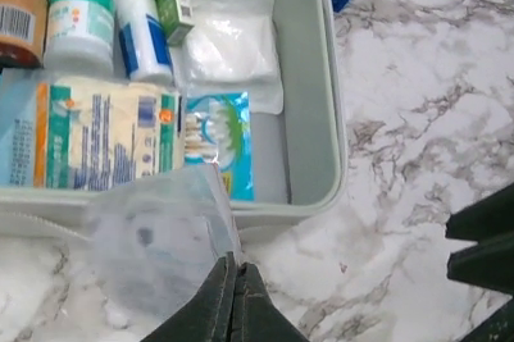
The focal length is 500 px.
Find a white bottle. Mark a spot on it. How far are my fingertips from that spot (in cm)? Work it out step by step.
Where the fingertips would meet: pixel (240, 275), depth ≈ 14.9 cm
White bottle: pixel (81, 10), depth ≈ 33.1 cm
Ahead = object depth - fingertip depth = 33.1 - 14.9 = 18.2 cm
Right of the fingertips ≈ -11.4 cm
Down from the fingertips ≈ -15.3 cm
Total distance = sqrt(ahead^2 + right^2 + down^2) = sqrt(18.2^2 + (-11.4)^2 + (-15.3)^2) = 26.4 cm
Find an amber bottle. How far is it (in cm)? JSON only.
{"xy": [7, 33], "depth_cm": 30.7}
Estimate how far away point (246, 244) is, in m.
0.388
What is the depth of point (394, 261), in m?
0.440
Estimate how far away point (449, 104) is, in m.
0.524
